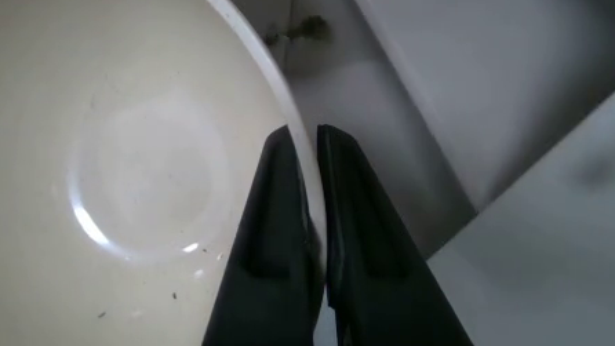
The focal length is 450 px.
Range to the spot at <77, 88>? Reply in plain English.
The depth of the spot at <77, 88> is 15.0 cm.

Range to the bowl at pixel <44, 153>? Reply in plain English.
The depth of the bowl at pixel <44, 153> is 15.5 cm.

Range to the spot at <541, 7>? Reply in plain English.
The depth of the spot at <541, 7> is 42.9 cm.

